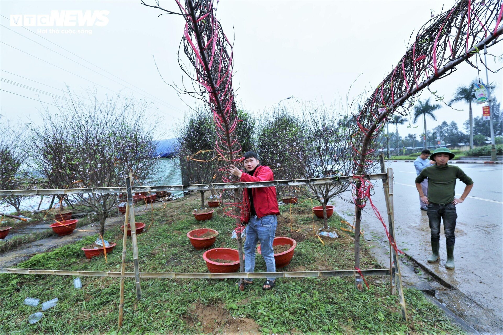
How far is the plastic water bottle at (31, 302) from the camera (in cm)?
287.9
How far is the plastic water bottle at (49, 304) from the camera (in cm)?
279.1
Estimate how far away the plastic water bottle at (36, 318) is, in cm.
260.5
